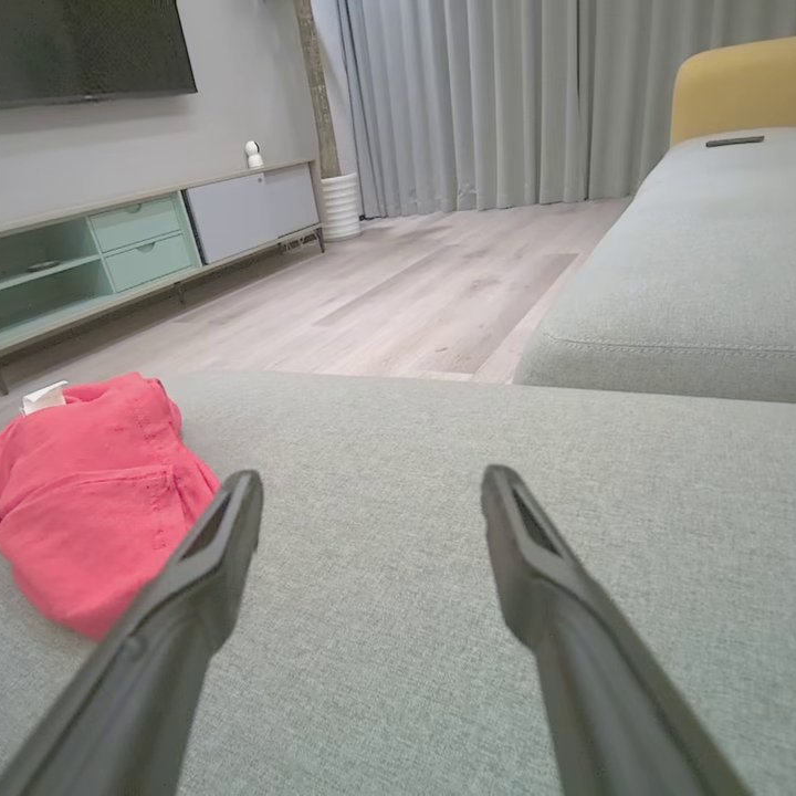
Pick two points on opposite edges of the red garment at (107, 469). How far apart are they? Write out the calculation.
Physical size ≈ 13.3 cm
Opposite edges: (15, 575), (168, 399)
Apparent size = √((168 − 15)² + (575 − 399)²) = 233 px
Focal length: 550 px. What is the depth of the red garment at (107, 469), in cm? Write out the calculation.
Depth = focal length × physical size / apparent size = 550 × 13.3 / 233 = 31.4 cm
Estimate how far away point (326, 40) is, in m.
3.40
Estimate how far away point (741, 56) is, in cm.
207.0
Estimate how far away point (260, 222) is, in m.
2.67
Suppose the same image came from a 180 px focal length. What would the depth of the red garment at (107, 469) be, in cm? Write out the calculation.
Depth = focal length × physical size / apparent size = 180 × 13.3 / 233 = 10.3 cm
